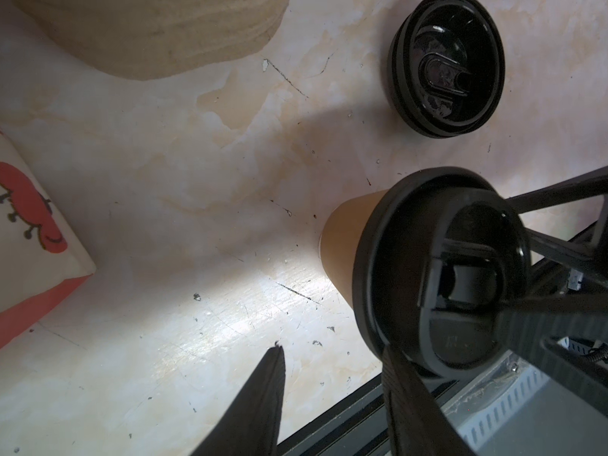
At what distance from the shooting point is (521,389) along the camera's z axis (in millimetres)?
262

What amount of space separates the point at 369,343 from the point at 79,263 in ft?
0.47

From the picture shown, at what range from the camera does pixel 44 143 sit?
14.2 centimetres

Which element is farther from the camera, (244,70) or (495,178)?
(495,178)

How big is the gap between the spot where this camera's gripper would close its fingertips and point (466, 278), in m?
0.06

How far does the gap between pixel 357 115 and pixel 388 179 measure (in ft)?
0.17

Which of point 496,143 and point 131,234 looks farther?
point 496,143

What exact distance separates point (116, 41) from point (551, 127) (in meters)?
0.38

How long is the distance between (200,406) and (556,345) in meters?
0.19

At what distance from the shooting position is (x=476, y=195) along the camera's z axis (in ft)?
0.31

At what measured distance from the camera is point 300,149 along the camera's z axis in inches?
7.01

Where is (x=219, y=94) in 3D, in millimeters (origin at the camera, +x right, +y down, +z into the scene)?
(-51, -77, 161)

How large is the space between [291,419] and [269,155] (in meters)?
0.18

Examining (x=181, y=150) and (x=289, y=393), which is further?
(x=289, y=393)

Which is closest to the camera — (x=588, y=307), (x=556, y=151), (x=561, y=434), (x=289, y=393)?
(x=588, y=307)

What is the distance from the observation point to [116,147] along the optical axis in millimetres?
150

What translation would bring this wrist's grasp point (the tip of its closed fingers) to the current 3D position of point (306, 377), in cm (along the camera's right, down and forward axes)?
(-0.7, 5.8, 10.0)

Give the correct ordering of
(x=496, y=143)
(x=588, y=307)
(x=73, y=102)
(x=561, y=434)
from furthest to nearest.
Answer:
1. (x=561, y=434)
2. (x=496, y=143)
3. (x=73, y=102)
4. (x=588, y=307)

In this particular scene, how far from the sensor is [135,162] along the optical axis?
0.15 meters

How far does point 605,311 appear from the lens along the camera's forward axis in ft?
0.22

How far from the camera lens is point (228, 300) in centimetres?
17.5

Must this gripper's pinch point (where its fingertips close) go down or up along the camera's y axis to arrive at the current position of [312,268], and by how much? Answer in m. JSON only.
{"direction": "up", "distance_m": 0.020}

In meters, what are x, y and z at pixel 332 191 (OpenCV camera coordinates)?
(0.022, -0.026, 0.187)

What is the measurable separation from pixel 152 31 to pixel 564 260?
0.763 feet

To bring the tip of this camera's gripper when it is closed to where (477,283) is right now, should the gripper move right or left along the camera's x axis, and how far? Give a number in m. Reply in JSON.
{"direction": "right", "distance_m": 0.059}

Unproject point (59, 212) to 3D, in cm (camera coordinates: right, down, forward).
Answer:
(-12.1, -0.7, 14.1)

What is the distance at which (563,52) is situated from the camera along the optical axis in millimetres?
247
